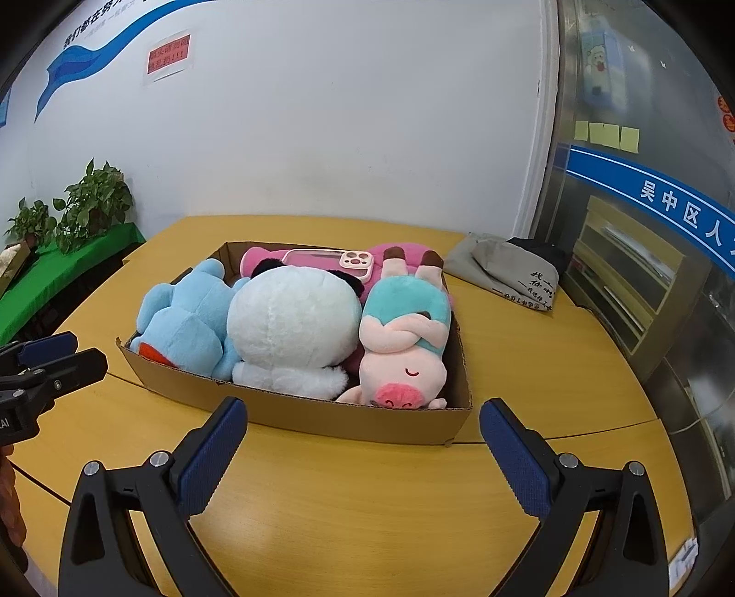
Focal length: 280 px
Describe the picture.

A gripper faces a cardboard box of plush toys and a pink phone case on a yellow table, with a folded grey bag nearby and green plants to the left.

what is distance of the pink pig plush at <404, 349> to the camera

~28.6 cm

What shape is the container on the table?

Rectangular and open-topped

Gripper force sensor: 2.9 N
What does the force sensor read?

The gripper force sensor reads 2.9 N.

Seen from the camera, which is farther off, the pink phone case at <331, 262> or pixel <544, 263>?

pixel <544, 263>

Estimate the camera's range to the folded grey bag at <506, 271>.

~64.2 cm

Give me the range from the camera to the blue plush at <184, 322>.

~30.8 cm

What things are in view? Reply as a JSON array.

["cardboard box", "blue plush toy", "black-and-white plush toy", "pig plush toy", "pink plush", "pink phone case", "grey folded cloth bag", "yellow table", "potted plants", "red sign", "sticky notes", "gripper jaws"]

